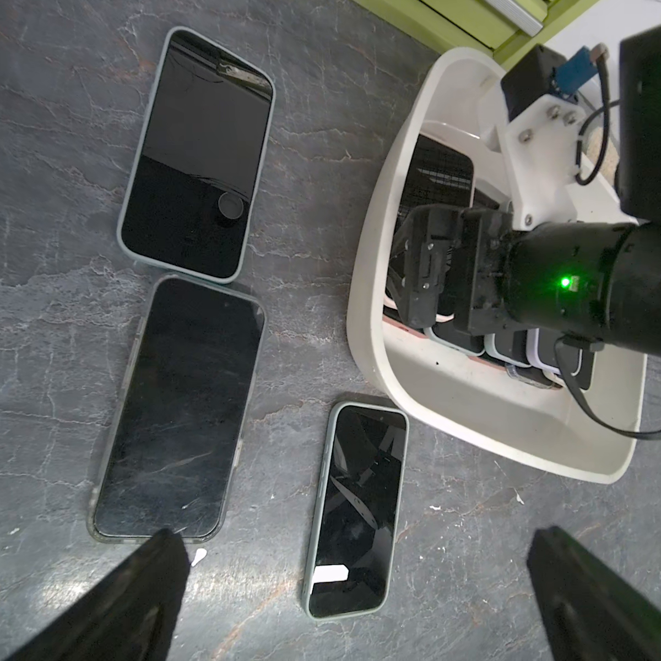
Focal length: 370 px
Operator: Would a 18 cm advance of the TCP along its approach vector fall short of the phone at (358,499)? Reply YES or NO.
Robot: NO
